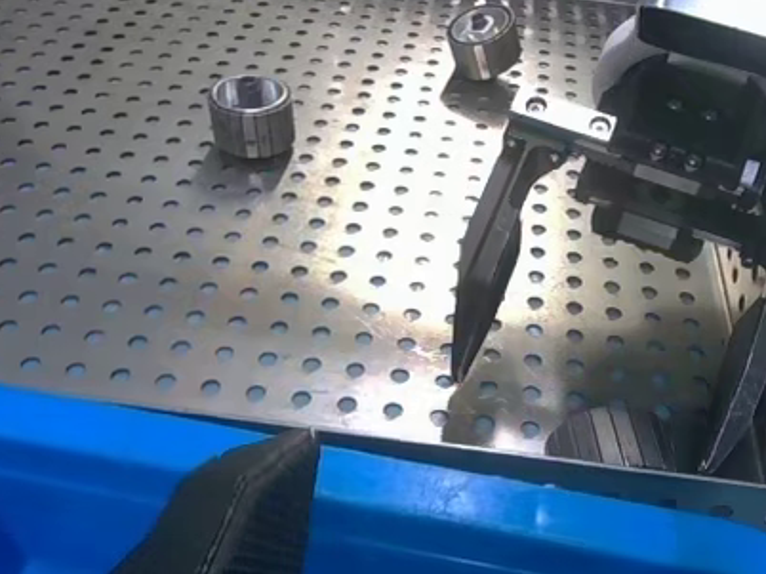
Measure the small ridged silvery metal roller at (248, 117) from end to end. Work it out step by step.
Physical size ≈ 3.5 cm
Edge pixels: (212, 120), (292, 114)
Size in the image = √((292 − 212)² + (120 − 114)²) = 80 px
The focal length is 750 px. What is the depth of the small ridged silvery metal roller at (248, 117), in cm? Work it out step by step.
Distance from the camera = focal length × physical size ÷ size in the image = 750 × 3.5 ÷ 80 = 32.8 cm
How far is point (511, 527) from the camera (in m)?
0.160
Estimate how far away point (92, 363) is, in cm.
25.4
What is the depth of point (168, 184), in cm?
32.4
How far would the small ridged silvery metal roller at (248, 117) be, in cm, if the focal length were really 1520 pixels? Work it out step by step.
Distance from the camera = focal length × physical size ÷ size in the image = 1520 × 3.5 ÷ 80 = 66.5 cm
